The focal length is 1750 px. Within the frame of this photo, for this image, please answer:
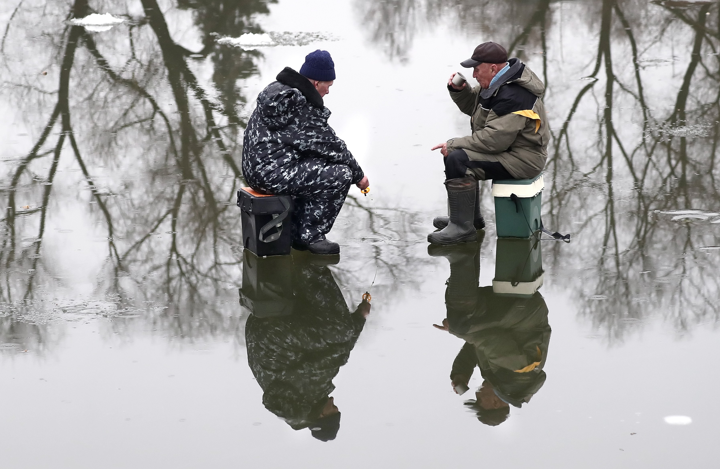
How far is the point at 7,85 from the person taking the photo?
23.5 meters

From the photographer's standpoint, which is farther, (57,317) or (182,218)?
(182,218)

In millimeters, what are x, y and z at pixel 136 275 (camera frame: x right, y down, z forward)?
(-1595, 294, 12500)

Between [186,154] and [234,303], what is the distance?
260 inches

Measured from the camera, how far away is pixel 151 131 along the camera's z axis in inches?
768

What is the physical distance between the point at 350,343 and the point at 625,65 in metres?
13.8

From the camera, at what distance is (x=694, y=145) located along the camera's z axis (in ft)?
57.3

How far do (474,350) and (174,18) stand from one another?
67.4 ft

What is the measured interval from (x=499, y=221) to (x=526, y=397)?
4388mm

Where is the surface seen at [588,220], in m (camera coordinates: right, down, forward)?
(1.85, -0.12, 14.17)

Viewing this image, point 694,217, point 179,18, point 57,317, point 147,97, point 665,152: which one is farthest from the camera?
point 179,18

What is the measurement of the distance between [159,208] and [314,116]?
3126 millimetres

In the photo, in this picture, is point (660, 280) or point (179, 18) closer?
point (660, 280)

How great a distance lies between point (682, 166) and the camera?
1642cm

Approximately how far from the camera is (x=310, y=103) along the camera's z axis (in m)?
12.4

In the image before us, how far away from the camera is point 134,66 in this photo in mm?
24703

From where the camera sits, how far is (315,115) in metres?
12.5

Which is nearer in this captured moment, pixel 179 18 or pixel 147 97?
pixel 147 97

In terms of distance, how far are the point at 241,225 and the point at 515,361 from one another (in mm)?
4017

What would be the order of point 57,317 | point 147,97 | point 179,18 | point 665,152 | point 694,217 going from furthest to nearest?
1. point 179,18
2. point 147,97
3. point 665,152
4. point 694,217
5. point 57,317

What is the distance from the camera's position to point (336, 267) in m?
12.8

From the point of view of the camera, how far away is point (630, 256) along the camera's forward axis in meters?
12.7

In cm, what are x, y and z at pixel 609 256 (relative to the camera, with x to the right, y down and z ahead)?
(181, 16, 1274)
